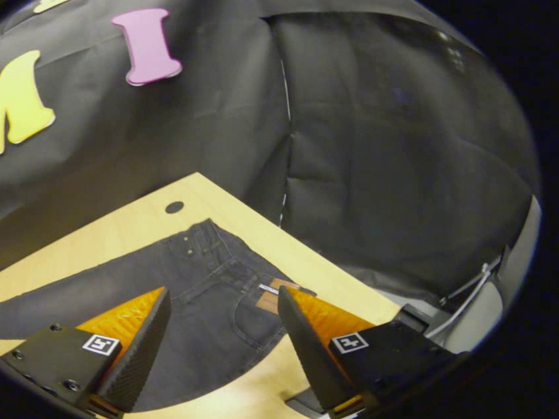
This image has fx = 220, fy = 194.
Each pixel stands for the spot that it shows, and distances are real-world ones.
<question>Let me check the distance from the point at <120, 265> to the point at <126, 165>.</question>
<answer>30.0 cm</answer>
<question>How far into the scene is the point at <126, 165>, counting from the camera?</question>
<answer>42.9 cm</answer>
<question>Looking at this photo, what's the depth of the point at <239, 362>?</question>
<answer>19.3 cm</answer>
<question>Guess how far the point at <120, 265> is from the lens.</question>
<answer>31.4 cm</answer>
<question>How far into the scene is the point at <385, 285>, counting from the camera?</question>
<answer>89.7 cm</answer>
